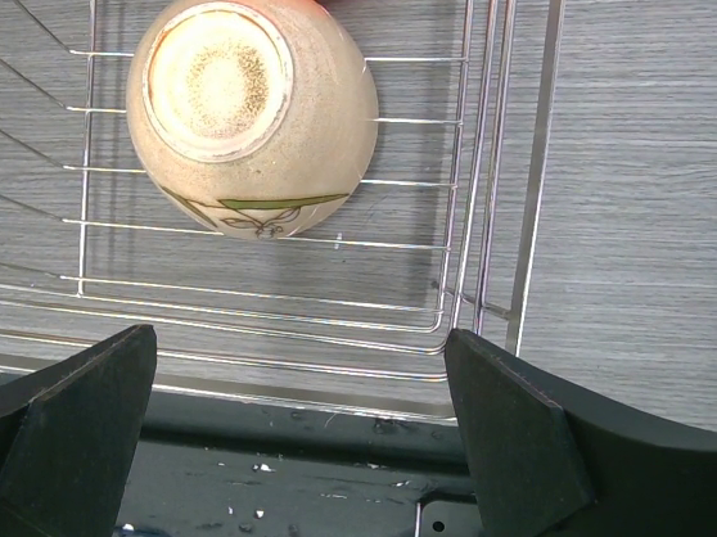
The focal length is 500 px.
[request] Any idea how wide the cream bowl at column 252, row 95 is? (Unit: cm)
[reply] Looks like 10.3 cm.
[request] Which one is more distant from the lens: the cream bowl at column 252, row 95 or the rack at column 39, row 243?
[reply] The more distant is the rack.
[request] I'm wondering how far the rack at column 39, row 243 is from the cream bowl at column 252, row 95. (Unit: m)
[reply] I get 0.194 m.
